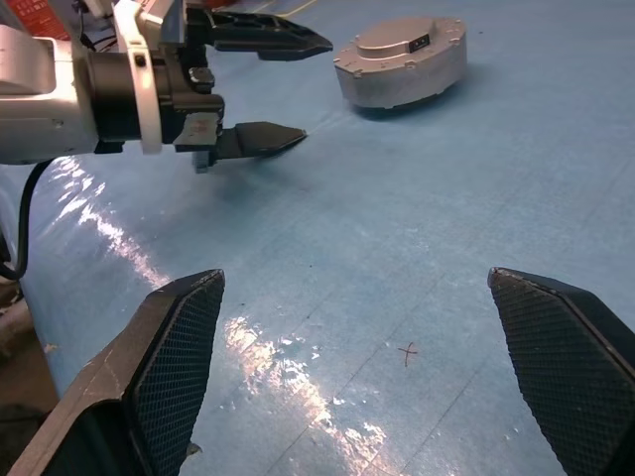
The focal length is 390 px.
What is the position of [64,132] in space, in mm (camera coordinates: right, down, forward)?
(-125, -54, 197)

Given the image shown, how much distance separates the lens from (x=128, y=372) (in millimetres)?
62

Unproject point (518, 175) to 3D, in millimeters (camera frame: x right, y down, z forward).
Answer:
(109, -33, 204)

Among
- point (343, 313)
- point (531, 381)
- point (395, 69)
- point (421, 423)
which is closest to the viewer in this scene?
point (531, 381)

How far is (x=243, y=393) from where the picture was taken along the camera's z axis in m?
0.161

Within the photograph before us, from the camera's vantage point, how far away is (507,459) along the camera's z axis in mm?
122

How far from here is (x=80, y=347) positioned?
0.211m

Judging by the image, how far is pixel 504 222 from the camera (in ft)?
0.612

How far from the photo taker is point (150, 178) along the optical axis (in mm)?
340

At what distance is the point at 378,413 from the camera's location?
14.5 centimetres

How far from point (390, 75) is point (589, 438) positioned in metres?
0.243

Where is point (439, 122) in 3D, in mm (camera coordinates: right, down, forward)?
(86, -78, 264)

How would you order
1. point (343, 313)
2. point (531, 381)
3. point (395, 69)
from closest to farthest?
point (531, 381) → point (343, 313) → point (395, 69)

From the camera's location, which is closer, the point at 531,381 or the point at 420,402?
the point at 531,381

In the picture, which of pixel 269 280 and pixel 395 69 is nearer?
pixel 269 280

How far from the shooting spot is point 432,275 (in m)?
0.182

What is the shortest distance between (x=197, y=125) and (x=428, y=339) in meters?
0.168

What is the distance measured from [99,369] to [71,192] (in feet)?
1.214

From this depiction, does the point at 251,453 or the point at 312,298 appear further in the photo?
the point at 312,298

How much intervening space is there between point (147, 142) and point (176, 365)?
0.565 ft

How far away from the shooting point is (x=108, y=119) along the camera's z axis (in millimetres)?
209

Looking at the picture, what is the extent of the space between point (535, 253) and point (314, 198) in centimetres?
12.7
